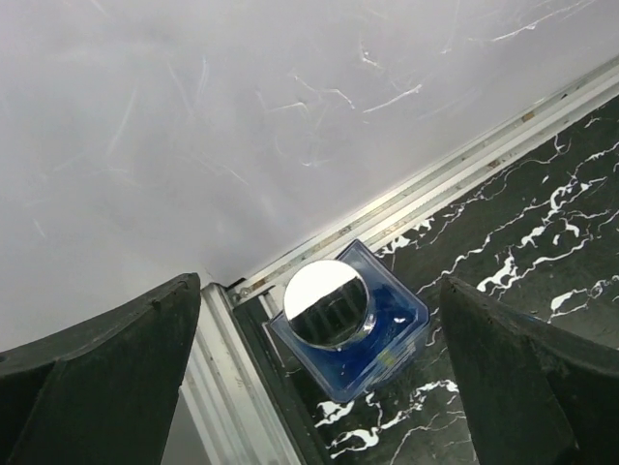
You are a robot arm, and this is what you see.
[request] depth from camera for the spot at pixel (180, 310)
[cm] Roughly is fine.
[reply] 13 centimeters.
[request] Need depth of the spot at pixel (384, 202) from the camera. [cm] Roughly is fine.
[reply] 51 centimeters.
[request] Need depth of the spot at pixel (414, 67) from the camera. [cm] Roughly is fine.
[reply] 34 centimeters.
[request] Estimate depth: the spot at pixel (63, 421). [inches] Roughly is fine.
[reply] 3 inches.
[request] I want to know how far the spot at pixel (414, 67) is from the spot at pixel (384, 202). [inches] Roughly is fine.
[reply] 8 inches.
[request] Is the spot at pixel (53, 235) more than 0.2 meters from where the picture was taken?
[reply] Yes.
